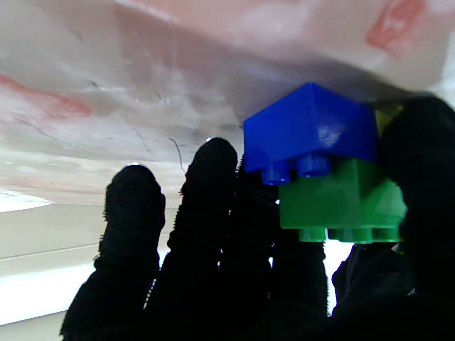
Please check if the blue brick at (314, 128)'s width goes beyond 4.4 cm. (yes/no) No.
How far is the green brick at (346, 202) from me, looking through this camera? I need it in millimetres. I'd estimate 71 mm.
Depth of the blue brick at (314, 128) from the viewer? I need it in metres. Looks like 0.065 m.
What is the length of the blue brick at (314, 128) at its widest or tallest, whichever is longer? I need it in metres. Best guess, 0.040 m.
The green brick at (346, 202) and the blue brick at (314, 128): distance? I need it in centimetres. Approximately 2.3 cm.
